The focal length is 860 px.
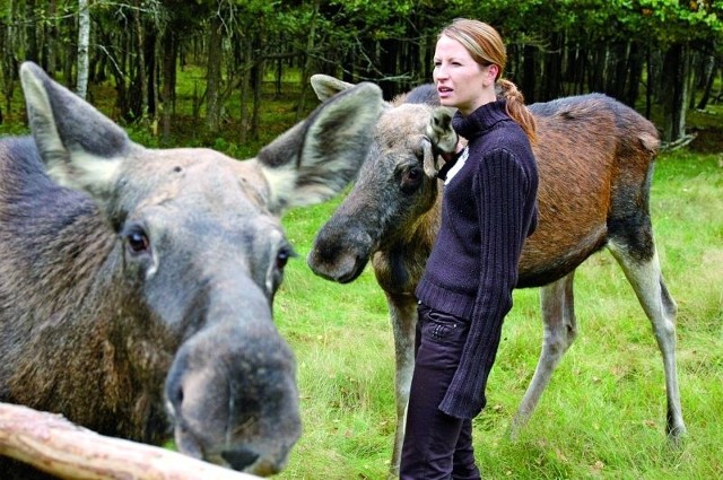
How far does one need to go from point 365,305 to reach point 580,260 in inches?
136

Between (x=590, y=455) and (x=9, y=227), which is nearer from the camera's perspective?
(x=9, y=227)

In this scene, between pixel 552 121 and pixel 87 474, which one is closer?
pixel 87 474

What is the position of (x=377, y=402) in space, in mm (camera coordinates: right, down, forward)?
(132, 1314, 6984)

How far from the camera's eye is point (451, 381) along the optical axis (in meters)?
3.75

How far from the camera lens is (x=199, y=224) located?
2.80 m

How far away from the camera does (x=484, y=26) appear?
12.9ft

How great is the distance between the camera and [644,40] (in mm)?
26422

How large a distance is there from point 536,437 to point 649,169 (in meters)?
2.28

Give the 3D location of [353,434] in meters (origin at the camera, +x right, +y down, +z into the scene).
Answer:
(-0.06, 1.44, 6.40)

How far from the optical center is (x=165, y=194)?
9.68 ft

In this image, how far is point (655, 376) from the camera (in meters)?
7.50

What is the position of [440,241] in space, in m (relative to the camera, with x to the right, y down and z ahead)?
(0.36, 0.01, 3.99)

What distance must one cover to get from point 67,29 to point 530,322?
2112 cm

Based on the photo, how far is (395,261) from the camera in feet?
18.0

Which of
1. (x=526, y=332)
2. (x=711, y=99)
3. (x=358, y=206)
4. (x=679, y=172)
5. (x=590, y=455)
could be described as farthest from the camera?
(x=711, y=99)

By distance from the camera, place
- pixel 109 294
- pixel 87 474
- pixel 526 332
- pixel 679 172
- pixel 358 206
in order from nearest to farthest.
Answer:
pixel 87 474
pixel 109 294
pixel 358 206
pixel 526 332
pixel 679 172

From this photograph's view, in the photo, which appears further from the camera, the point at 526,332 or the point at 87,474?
the point at 526,332

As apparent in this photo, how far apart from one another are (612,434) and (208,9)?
16982 mm

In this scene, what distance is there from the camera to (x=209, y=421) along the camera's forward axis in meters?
2.36

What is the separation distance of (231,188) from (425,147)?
6.64ft

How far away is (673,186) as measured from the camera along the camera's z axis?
1769cm

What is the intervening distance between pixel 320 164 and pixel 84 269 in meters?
1.04
